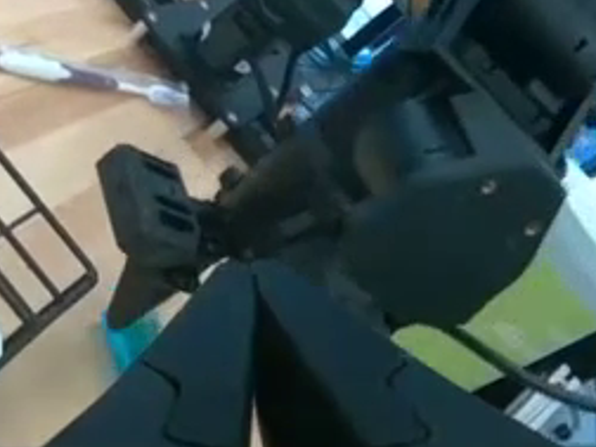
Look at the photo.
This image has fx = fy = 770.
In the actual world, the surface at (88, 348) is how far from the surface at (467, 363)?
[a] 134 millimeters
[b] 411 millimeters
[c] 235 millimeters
[c]

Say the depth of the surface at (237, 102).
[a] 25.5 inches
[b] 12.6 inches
[a]

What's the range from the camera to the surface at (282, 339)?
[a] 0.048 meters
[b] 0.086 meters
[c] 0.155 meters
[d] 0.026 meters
[b]

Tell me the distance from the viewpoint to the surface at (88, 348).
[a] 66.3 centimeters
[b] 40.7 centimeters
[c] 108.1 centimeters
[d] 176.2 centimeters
[b]

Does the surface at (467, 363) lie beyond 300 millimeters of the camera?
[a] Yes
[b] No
[a]

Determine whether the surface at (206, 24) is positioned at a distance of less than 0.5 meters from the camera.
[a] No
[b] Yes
[a]

